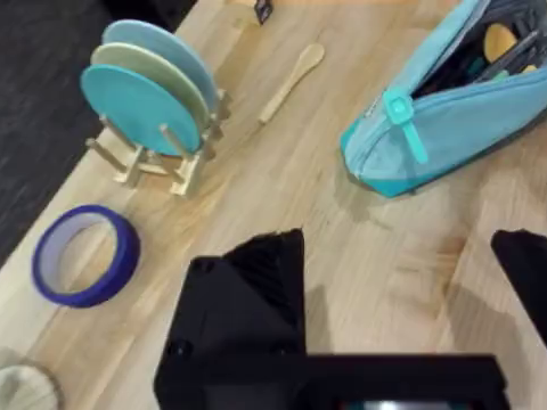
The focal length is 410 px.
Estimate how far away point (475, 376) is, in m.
0.103
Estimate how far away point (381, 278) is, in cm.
35.4
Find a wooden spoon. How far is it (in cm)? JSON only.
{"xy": [312, 55], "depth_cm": 45.7}
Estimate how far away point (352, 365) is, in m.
0.106
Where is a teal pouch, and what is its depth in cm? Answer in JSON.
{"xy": [418, 134], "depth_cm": 32.1}
